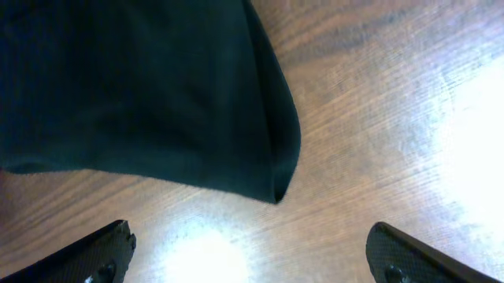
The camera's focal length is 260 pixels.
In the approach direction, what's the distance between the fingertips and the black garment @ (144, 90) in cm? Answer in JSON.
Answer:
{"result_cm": 7.7}
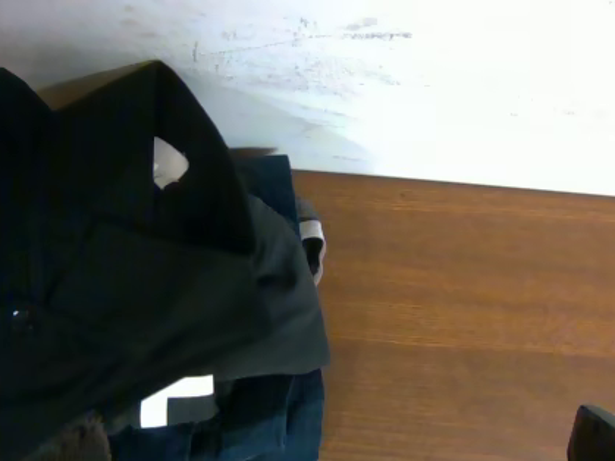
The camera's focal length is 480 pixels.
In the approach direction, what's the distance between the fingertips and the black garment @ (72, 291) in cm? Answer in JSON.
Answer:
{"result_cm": 15.4}
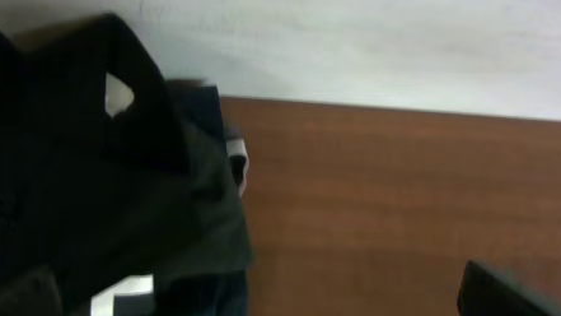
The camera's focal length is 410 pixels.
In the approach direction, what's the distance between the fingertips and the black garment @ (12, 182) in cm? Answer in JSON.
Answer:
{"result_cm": 15.6}
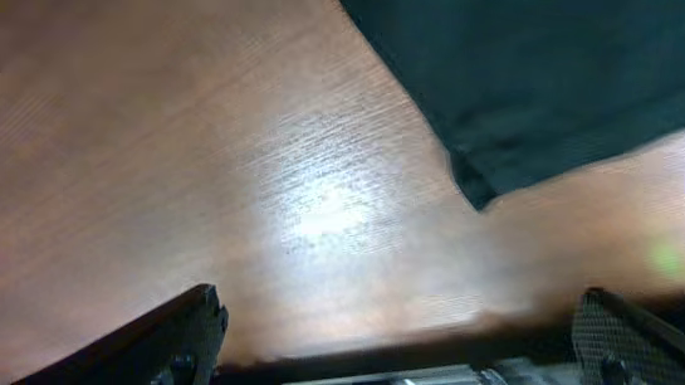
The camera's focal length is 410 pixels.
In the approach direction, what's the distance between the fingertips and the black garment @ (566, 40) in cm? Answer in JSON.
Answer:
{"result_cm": 8.7}
